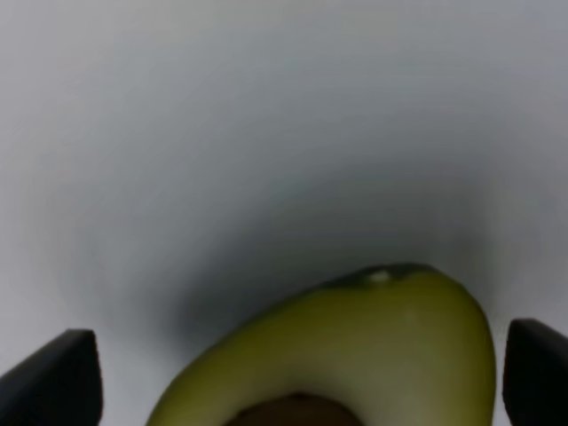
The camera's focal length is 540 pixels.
Q1. What depth does the camera see the halved avocado @ column 382, row 329 at?
A1. 4.2 inches

Q2. What is the Euclidean distance between the spot at pixel column 262, row 166 and the halved avocado @ column 382, row 329?
A2. 2.1 inches

Q3. distance camera the spot at pixel column 201, row 145
A3. 5.4 inches

Q4. what depth is the spot at pixel column 435, row 177 at
A4. 5.5 inches

Q5. From the spot at pixel column 201, row 145, how far is the spot at pixel column 444, row 43?
A5. 2.5 inches

Q6. How far from the spot at pixel column 435, row 177 is the spot at pixel column 442, row 27?
A6. 1.4 inches

Q7. What's the camera depth reading for the spot at pixel column 442, row 27?
A7. 5.0 inches

Q8. Find the depth of the spot at pixel column 444, row 43.
A8. 5.0 inches

